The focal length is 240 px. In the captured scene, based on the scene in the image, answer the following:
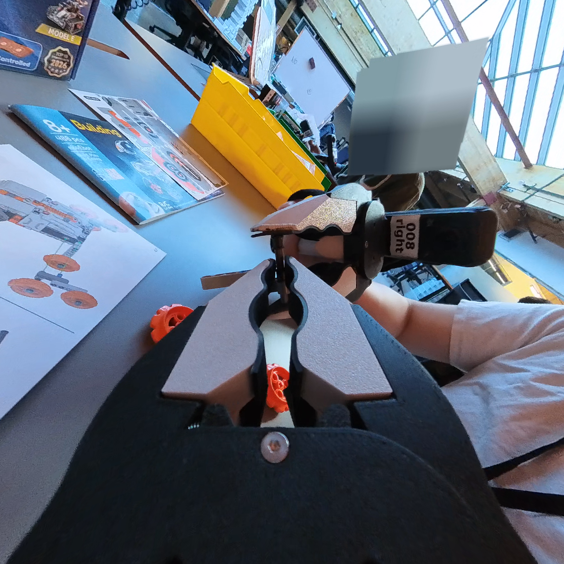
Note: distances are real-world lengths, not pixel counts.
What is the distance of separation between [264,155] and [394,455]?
49.5cm

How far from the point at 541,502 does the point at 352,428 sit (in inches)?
11.72

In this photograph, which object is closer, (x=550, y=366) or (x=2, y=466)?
(x=2, y=466)

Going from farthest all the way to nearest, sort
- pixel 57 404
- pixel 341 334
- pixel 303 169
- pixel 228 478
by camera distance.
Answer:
pixel 303 169
pixel 57 404
pixel 341 334
pixel 228 478

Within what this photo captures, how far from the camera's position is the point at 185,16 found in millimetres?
3282

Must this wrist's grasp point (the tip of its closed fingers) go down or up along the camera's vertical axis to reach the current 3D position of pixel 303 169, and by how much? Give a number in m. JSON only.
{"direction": "up", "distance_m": 0.201}

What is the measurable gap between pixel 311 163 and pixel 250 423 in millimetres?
615

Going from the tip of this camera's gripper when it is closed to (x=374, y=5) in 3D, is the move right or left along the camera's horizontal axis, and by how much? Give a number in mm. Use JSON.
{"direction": "right", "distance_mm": 1709}

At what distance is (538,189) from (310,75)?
5.446m

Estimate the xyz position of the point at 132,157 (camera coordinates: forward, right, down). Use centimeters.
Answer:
(25.9, -16.3, -13.7)

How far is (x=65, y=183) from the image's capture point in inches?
7.22

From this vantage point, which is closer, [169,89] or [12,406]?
[12,406]

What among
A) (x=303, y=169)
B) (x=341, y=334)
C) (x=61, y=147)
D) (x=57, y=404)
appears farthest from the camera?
(x=303, y=169)

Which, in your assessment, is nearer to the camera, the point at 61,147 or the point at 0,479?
the point at 0,479

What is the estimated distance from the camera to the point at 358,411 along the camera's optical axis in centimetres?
6.0

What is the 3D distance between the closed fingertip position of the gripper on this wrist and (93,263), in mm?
128

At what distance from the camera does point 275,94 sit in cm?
104.1

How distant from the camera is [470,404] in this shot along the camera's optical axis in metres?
0.304

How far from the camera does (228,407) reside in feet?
0.227

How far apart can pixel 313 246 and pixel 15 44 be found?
30.2 cm

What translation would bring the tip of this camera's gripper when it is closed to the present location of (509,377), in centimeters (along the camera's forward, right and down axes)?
(14.6, 28.9, 13.5)

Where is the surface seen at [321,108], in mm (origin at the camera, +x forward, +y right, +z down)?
(3247, 542, -2380)

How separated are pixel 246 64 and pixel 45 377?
4848mm

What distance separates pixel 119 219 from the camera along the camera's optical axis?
0.200 meters

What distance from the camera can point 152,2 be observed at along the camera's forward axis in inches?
138.77

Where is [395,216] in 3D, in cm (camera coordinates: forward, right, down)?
(22.7, 10.9, -6.3)

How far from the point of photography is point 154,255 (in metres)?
0.202
